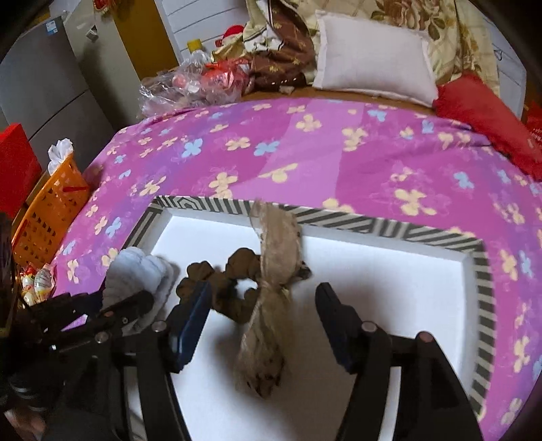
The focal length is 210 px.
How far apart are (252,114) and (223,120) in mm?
64

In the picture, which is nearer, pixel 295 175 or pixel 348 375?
pixel 348 375

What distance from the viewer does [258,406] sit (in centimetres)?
10.7

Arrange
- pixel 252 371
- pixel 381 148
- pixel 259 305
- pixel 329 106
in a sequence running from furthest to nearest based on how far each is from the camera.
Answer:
pixel 329 106 > pixel 381 148 > pixel 259 305 > pixel 252 371

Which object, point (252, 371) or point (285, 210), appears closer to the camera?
point (252, 371)

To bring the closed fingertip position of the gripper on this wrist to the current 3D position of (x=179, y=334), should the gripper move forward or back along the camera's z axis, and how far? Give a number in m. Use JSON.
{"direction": "back", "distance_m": 0.057}

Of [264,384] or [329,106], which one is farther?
[329,106]

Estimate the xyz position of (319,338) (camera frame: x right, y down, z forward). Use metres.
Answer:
(0.041, 0.075, 0.128)

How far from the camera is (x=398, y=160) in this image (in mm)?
204

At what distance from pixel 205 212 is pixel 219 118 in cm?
30.7

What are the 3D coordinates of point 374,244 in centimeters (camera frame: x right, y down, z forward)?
(9.3, 1.0, 15.2)

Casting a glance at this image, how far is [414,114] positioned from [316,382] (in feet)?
1.48

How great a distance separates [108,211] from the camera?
0.976 ft

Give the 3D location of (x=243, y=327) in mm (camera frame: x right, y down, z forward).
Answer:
(-14, 72, 145)

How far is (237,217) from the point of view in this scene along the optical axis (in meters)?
0.19

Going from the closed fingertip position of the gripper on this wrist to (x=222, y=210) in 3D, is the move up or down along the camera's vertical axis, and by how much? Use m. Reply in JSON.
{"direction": "up", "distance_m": 0.057}

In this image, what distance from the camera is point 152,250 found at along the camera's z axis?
0.21 m

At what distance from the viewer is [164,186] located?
0.29 meters

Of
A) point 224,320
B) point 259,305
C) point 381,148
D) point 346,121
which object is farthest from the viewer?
point 346,121

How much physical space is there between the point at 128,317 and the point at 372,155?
291 mm

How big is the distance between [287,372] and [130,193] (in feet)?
1.15

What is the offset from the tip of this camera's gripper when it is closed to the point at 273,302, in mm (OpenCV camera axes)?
(6, 5, -11)

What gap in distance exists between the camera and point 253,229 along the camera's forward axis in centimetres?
19.3

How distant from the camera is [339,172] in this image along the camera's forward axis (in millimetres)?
207

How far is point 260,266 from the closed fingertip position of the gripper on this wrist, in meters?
0.02

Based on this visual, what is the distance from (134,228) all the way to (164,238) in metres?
0.04

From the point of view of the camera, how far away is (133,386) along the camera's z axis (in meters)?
0.12
